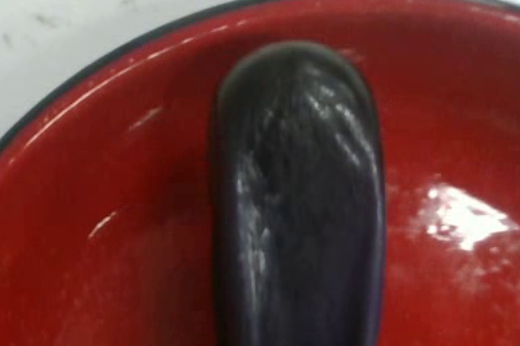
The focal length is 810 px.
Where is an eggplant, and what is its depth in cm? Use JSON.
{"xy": [300, 262], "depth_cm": 15.6}
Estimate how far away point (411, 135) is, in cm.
23.2
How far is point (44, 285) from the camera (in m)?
0.238
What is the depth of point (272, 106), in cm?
15.5
